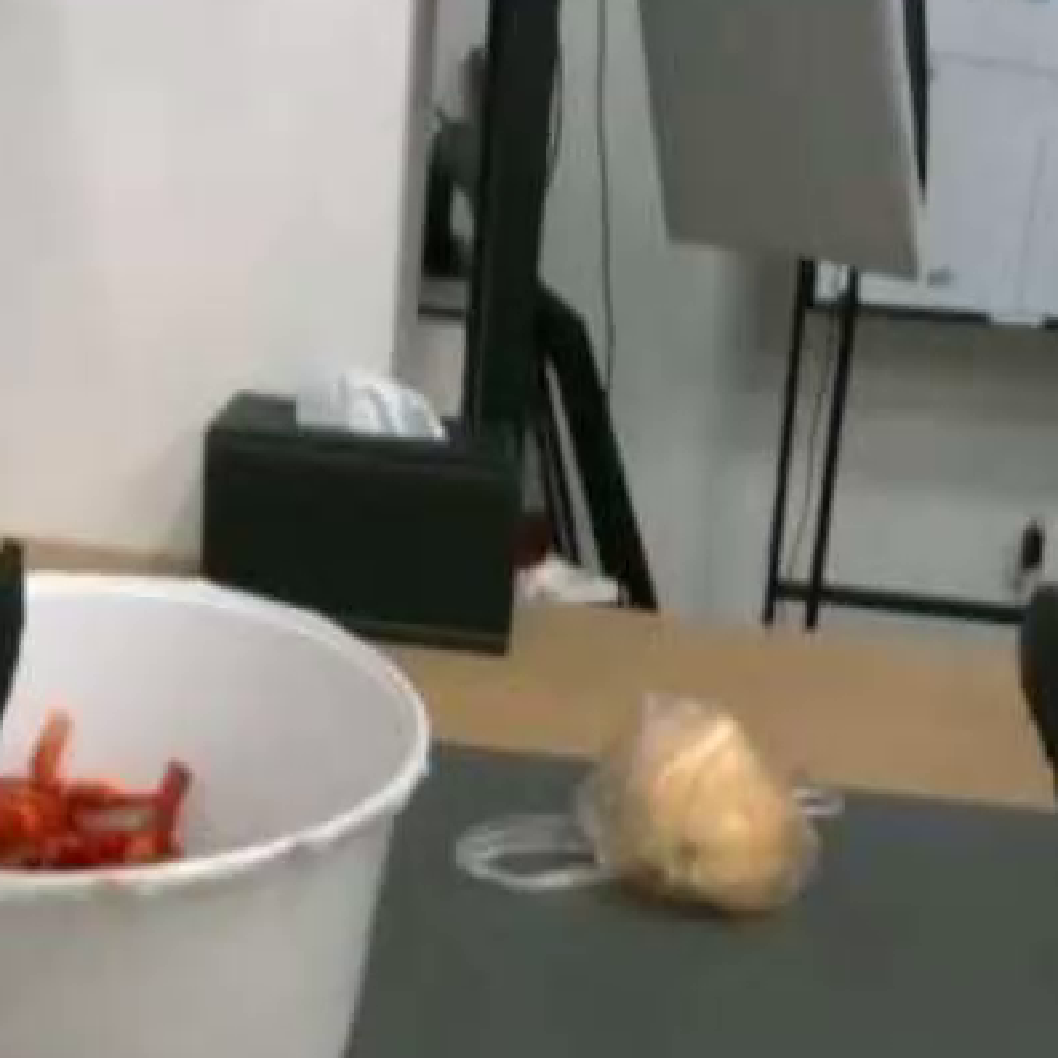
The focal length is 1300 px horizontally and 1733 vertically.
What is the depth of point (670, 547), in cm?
319.9
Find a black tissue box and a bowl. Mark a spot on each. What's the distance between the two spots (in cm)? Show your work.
Black tissue box: pixel (387, 534), depth ≈ 80.1 cm
Bowl: pixel (129, 1032), depth ≈ 35.2 cm
Difference across the image ≈ 13.8 cm
Depth difference = 80.1 − 35.2 = 44.9 cm
Distance = √(difference across the image² + depth difference²) = √(13.8² + 44.9²) = 47.0 cm
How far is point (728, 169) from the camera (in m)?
2.040
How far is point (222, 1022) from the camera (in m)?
0.366
